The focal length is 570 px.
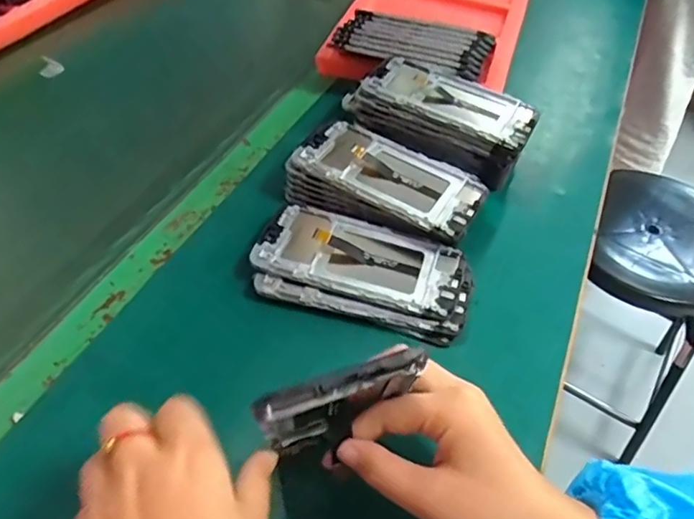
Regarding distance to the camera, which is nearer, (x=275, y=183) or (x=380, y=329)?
(x=380, y=329)

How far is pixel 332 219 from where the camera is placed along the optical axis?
0.47 metres

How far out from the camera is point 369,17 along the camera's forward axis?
614 millimetres

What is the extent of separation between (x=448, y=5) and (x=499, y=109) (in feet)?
0.98

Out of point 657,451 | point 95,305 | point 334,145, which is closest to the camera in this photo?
point 95,305

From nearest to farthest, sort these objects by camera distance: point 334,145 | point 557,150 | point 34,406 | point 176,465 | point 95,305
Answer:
point 176,465, point 34,406, point 95,305, point 334,145, point 557,150

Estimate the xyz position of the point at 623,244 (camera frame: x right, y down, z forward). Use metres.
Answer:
(0.460, -0.026, 0.923)

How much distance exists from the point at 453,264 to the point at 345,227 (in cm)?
9.3

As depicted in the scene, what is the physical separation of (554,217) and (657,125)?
2.302 ft

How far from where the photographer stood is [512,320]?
826 mm

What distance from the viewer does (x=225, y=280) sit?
0.45m

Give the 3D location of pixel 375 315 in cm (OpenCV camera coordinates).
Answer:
(2.1, 4.0, 41.6)

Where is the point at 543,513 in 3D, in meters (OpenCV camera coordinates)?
(0.094, 0.121, 0.270)

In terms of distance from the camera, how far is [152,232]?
482mm

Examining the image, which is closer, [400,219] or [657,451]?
[400,219]

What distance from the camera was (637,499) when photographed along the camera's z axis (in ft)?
0.93

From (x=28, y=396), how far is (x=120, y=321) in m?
0.07

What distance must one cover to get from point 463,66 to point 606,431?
928mm

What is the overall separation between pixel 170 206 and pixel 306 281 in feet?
0.53

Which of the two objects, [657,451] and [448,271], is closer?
[448,271]

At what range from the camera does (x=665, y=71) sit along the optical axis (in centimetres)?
110.0

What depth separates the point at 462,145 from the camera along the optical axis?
1.644ft

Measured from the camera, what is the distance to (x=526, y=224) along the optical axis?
69.9 cm
